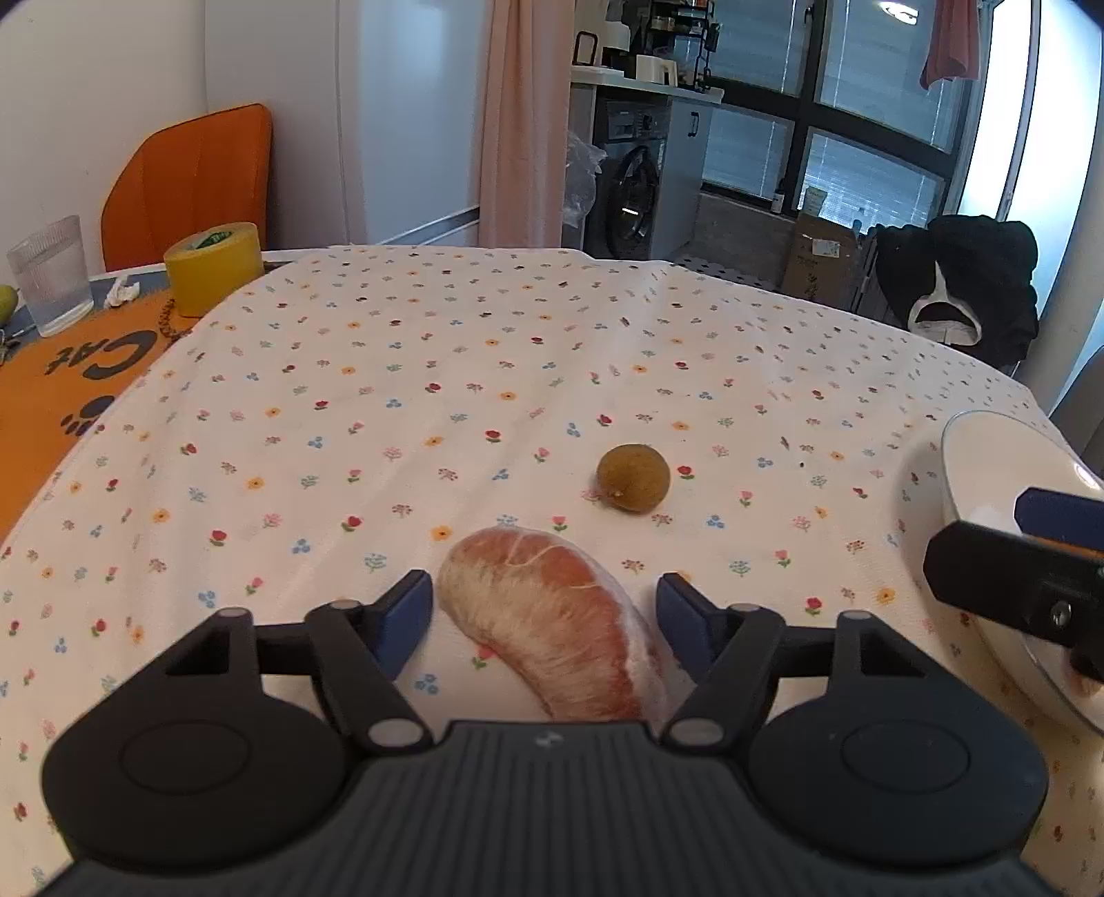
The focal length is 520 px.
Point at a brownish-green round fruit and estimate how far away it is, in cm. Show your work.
Pixel: (634, 475)
Edges: (597, 478), (670, 478)
Span in pixels = 670 − 597 = 73 px
Physical span ≈ 2.8 cm
Depth = focal length × physical span / span in pixels = 520 × 2.8 / 73 = 19.9 cm
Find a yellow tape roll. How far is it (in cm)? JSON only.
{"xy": [208, 263], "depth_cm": 29.5}
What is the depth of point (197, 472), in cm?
18.1
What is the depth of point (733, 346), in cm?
29.8
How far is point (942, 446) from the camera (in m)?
0.185
